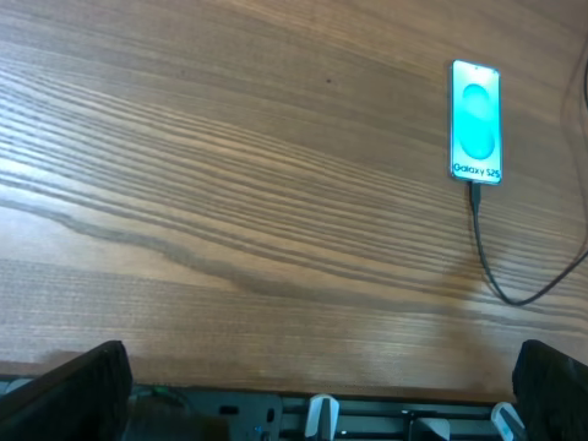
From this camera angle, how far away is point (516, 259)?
44.6 centimetres

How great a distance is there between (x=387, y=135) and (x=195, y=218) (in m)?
0.217

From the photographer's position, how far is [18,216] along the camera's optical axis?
0.328m

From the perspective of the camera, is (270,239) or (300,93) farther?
(300,93)

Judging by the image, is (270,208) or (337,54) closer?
(270,208)

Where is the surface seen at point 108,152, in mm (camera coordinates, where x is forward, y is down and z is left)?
(350, -58, 157)

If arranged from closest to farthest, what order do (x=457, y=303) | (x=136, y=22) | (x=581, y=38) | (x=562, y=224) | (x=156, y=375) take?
(x=156, y=375) → (x=136, y=22) → (x=457, y=303) → (x=562, y=224) → (x=581, y=38)

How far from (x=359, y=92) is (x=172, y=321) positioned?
29.2cm

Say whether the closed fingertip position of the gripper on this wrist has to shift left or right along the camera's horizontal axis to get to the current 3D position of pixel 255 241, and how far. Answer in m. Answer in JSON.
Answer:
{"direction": "left", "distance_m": 0.041}

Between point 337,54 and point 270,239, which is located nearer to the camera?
point 270,239

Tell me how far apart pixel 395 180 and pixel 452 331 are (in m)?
0.173

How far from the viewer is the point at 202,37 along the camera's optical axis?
15.10 inches

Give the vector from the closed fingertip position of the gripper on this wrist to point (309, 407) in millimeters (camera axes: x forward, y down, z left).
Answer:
(249, 128, -7)

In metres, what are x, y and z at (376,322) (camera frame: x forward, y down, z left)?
(0.392, 0.102, -0.083)

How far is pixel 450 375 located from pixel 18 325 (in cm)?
39.4

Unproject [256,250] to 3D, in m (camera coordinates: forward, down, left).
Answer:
(0.371, 0.028, 0.033)

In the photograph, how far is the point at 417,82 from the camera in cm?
44.1

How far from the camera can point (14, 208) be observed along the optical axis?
327 mm

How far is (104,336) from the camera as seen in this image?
13.06 inches

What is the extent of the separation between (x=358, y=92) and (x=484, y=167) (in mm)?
170

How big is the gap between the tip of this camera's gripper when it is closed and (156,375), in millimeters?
287

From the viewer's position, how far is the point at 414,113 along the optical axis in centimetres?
43.5

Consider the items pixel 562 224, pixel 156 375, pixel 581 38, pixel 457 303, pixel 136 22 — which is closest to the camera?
pixel 156 375

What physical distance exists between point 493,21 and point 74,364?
57.4 centimetres

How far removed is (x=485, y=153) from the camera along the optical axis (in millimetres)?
446

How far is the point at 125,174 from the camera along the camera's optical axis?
0.351m

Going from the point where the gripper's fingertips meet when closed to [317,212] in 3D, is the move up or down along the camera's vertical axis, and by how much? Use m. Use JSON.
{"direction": "up", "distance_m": 0.042}
